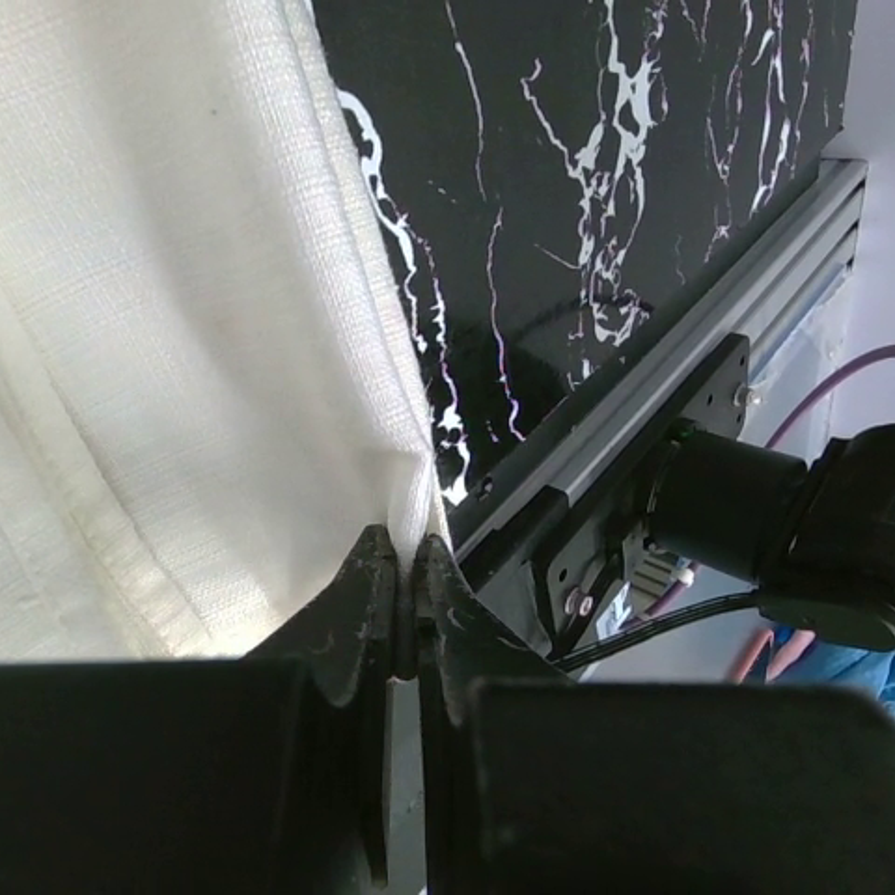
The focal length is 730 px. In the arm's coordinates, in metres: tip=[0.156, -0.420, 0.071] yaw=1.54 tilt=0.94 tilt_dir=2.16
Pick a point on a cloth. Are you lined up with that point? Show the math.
Cloth: at (125, 409)
Where the gripper would land, going straight down: (316, 505)
Error right in the image ≈ -0.032 m
Error up in the image ≈ 0.026 m
Image right, in the arm's axes = (cos(yaw), sin(yaw)) = (cos(1.54), sin(1.54)) = (0.031, 1.000)
Image up, in the arm's axes = (-sin(yaw), cos(yaw)) = (-1.000, 0.031)
Move = error right × image right + error up × image up = -0.032 × (0.031, 1.000) + 0.026 × (-1.000, 0.031) = (-0.027, -0.031) m
Target = tip + move = (0.156, -0.420) + (-0.027, -0.031) = (0.129, -0.451) m
Distance to move = √((-0.027)² + (-0.031)²) = 0.041 m
Lined up (within 0.02 m)? 0.041 ≥ 0.02, so no
